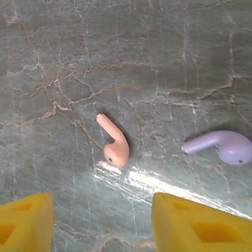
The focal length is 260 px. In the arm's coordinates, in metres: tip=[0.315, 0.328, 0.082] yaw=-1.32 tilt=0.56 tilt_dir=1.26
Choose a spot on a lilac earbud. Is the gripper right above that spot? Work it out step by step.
Lilac earbud: pixel (222, 145)
Spot straight below the gripper: (155, 151)
Offset right in the image ≈ 0.035 m
Offset up in the image ≈ 0.011 m
Image right, in the arm's axes = (cos(yaw), sin(yaw)) = (cos(-1.32), sin(-1.32)) = (0.248, -0.969)
Image up, in the arm's axes = (-sin(yaw), cos(yaw)) = (0.969, 0.248)
Move = offset right × image right + offset up × image up = 0.035 × (0.248, -0.969) + 0.011 × (0.969, 0.248) = (0.019, -0.031) m
Goal = tip + move = (0.315, 0.328) + (0.019, -0.031) = (0.334, 0.297) m
Length of the move = √(0.019² + (-0.031)²) = 0.036 m
Lined up (within 0.02 m)? 0.036 ≥ 0.02, so no
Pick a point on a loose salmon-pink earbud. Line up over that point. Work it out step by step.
Loose salmon-pink earbud: pixel (118, 154)
Spot straight below the gripper: (155, 151)
Offset right in the image ≈ -0.018 m
Offset up in the image ≈ -0.001 m
Image right, in the arm's axes = (cos(yaw), sin(yaw)) = (cos(-1.32), sin(-1.32)) = (0.248, -0.969)
Image up, in the arm's axes = (-sin(yaw), cos(yaw)) = (0.969, 0.248)
Move = offset right × image right + offset up × image up = -0.018 × (0.248, -0.969) + (-0.001) × (0.969, 0.248) = (-0.005, 0.017) m
Goal = tip + move = (0.315, 0.328) + (-0.005, 0.017) = (0.310, 0.345) m
Length of the move = √((-0.005)² + 0.017²) = 0.018 m
Already lined up (within 0.02 m)? 0.018 < 0.02, so yes
